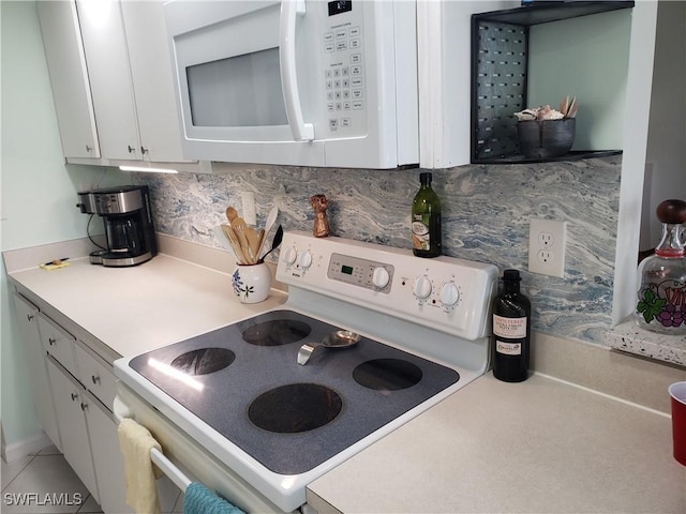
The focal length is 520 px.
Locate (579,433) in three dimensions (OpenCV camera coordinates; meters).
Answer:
(0.43, 0.32, 0.94)

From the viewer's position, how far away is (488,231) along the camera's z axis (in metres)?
1.20

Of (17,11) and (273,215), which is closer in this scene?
(273,215)

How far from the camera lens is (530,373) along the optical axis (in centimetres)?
117

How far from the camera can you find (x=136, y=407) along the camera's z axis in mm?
1301

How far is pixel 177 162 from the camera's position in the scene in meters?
1.65

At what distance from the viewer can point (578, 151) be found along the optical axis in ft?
3.33

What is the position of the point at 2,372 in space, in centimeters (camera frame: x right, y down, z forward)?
(-163, 55, 249)

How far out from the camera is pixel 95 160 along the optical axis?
87.1 inches

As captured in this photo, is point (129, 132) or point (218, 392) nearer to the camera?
point (218, 392)

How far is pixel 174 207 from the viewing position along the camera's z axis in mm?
2391

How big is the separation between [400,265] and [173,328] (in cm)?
75

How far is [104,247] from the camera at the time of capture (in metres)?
2.63

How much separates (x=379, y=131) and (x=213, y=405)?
0.66 meters

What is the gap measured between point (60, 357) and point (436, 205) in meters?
1.60

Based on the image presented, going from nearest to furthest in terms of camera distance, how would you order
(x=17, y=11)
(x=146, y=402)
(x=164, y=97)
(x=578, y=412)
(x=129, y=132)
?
1. (x=578, y=412)
2. (x=146, y=402)
3. (x=164, y=97)
4. (x=129, y=132)
5. (x=17, y=11)

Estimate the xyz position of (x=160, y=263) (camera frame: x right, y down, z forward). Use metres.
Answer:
(-0.84, 0.03, 2.38)

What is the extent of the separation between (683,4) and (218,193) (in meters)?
1.59

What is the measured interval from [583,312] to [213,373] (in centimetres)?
84

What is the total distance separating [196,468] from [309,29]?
0.90 m

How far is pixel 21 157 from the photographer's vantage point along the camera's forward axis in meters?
2.34

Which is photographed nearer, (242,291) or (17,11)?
(242,291)

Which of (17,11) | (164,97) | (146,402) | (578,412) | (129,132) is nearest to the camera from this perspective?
(578,412)
